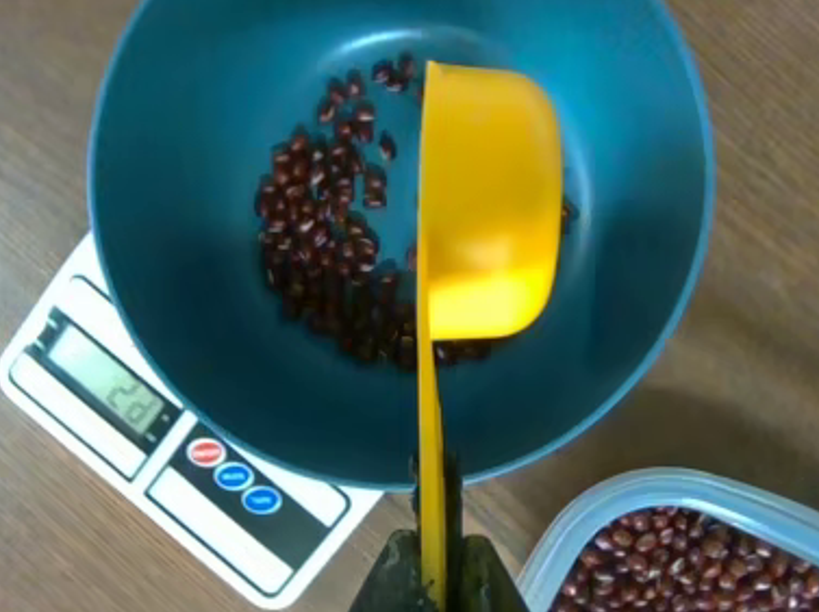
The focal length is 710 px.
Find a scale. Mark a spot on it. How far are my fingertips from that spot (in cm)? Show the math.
Where the fingertips would meet: at (448, 570), depth ~ 9.5 cm
Scale: at (255, 517), depth ~ 27.5 cm
Ahead = object depth - fingertip depth = 27.5 - 9.5 = 18.0 cm
Right of the fingertips ~ -7.6 cm
Down from the fingertips ~ 4.5 cm
Total distance = sqrt(ahead**2 + right**2 + down**2) = sqrt(18.0**2 + (-7.6)**2 + 4.5**2) = 20.1 cm
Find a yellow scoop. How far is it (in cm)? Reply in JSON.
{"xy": [492, 146], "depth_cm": 13.9}
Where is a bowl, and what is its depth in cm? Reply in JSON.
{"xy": [285, 1], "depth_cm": 22.1}
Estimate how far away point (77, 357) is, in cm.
27.8
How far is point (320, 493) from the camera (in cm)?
27.0
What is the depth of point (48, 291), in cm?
27.8
